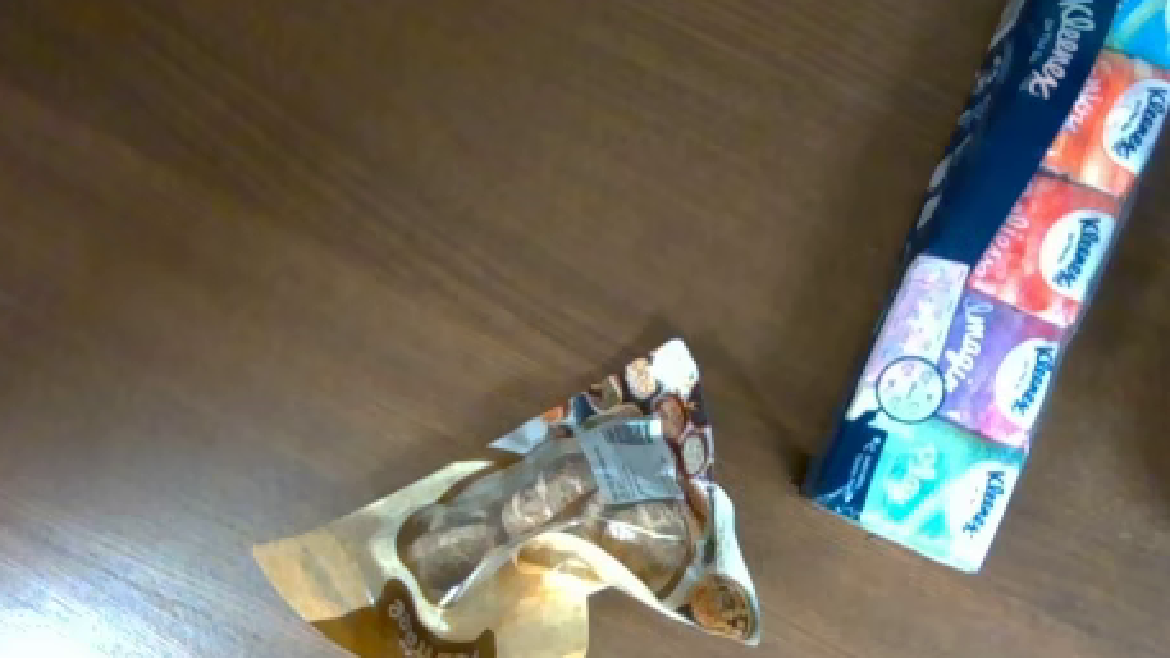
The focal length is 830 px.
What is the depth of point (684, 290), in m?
0.396
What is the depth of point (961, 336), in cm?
33.4
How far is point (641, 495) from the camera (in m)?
0.354
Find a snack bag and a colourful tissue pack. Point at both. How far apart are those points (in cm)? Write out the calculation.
Snack bag: pixel (449, 579), depth ≈ 35.8 cm
Colourful tissue pack: pixel (1097, 42), depth ≈ 32.5 cm
Offset across the image ≈ 34.0 cm
Depth offset = 35.8 − 32.5 = 3.3 cm
Distance = √(offset across the image² + depth offset²) = √(34.0² + 3.3²) = 34.2 cm
